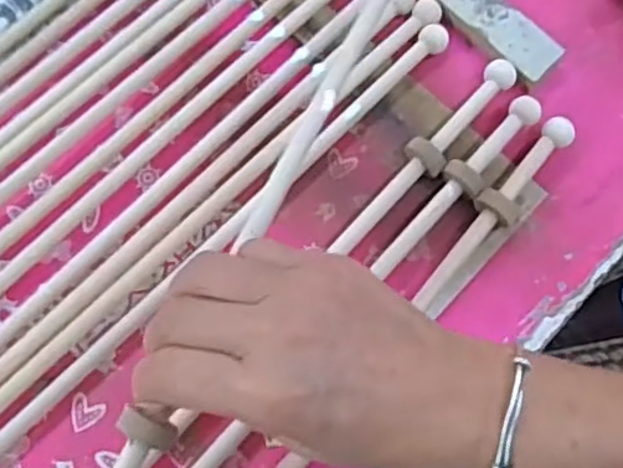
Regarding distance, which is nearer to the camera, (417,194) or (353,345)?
(353,345)

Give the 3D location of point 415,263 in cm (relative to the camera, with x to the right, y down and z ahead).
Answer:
(6.1, 1.7, 42.6)

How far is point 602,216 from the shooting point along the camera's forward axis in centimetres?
43.0

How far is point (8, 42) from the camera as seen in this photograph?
46.4cm

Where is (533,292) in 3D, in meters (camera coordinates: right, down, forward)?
(0.129, 0.033, 0.422)

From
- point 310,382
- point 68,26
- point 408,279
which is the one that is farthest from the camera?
point 68,26

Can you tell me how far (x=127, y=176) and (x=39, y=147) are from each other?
0.059m

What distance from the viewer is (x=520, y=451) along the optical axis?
0.286 metres

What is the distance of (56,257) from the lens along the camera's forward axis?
433 mm

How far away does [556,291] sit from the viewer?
0.421 meters

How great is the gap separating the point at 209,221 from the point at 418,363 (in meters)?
0.186

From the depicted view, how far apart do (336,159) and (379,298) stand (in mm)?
163

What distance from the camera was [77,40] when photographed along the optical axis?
46.4cm

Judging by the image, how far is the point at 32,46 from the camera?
1.517 feet

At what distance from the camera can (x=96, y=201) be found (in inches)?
17.28

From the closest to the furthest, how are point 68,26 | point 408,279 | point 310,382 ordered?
point 310,382 → point 408,279 → point 68,26

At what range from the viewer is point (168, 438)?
318mm

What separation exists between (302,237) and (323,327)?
0.156m

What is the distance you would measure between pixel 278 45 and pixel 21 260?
0.201 metres

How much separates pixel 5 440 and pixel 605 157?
0.380 m

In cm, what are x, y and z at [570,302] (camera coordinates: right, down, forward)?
(15.0, 3.9, 41.8)

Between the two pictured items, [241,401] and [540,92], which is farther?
[540,92]

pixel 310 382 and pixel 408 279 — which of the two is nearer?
pixel 310 382
